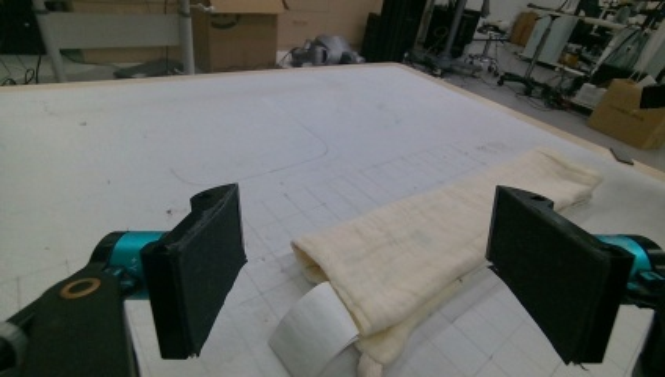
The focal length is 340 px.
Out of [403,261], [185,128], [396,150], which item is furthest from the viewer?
[396,150]

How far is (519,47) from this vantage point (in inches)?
161.00

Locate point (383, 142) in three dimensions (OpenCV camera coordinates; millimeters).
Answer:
(54, -50, 364)

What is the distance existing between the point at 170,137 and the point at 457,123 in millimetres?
342

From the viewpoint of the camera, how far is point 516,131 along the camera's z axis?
45.6cm

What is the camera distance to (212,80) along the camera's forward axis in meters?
0.438

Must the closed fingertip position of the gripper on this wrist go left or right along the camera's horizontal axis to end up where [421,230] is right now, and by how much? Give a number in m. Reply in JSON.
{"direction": "right", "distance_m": 0.049}

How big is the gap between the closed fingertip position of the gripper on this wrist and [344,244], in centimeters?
9.0

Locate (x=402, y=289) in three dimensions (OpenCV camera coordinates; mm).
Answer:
(36, 53, 178)

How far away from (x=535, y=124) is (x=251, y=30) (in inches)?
89.47

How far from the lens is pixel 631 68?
9.468 ft

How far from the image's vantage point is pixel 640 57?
2.815 metres

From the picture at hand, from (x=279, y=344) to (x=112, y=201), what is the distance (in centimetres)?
15.5

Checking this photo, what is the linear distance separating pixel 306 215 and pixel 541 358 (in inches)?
6.39

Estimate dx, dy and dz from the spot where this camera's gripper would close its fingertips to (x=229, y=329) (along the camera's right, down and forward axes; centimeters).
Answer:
(-6.0, 6.1, 5.3)

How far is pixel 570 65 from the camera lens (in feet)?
11.848

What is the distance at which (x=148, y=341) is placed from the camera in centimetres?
15.5

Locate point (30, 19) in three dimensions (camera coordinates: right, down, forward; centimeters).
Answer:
(-180.7, -100.9, 202.7)

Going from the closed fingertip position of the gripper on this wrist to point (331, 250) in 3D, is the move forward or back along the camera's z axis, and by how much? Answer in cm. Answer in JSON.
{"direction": "forward", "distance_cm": 8.0}

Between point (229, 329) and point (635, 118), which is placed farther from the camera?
point (635, 118)

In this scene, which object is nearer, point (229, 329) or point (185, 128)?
point (229, 329)

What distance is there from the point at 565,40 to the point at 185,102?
436.6 cm

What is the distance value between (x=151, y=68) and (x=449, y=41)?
9.042 ft

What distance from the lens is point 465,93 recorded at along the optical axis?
1.900 feet

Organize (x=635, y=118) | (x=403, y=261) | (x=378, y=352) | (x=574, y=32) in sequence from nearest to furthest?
(x=378, y=352), (x=403, y=261), (x=635, y=118), (x=574, y=32)

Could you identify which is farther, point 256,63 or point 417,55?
point 417,55

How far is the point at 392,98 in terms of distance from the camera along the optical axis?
0.489 m
